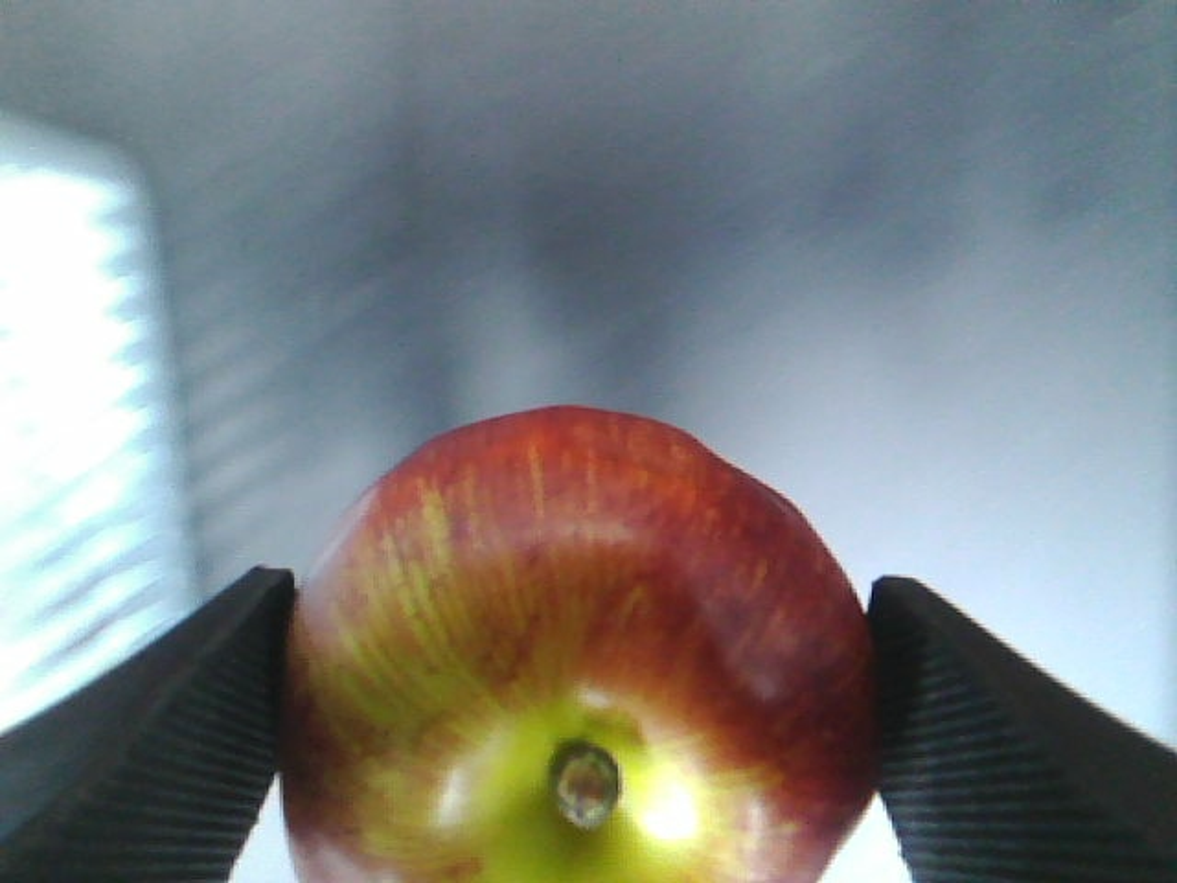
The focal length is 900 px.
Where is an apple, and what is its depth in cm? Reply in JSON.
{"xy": [578, 652], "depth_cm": 8.7}
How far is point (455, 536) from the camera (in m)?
0.10
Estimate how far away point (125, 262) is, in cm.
27.2
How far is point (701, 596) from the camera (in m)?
0.10
